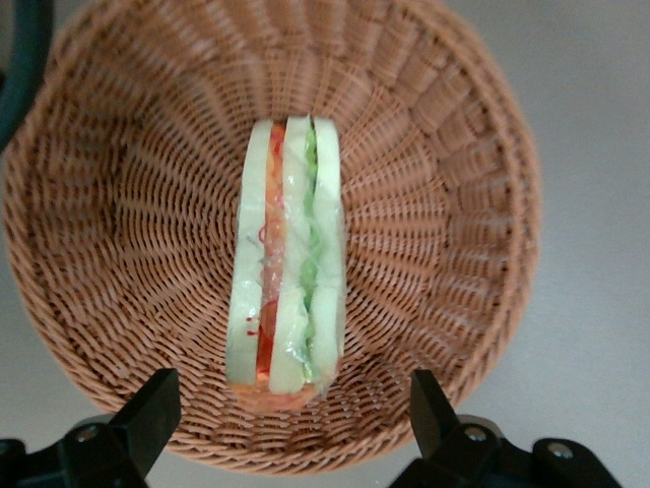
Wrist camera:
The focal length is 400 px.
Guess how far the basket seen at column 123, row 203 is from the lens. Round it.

26 cm.

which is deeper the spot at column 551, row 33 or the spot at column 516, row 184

The spot at column 551, row 33.

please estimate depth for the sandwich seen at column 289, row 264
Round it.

17 cm.

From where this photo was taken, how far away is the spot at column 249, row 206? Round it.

18 cm.

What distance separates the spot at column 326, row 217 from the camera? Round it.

19 cm.

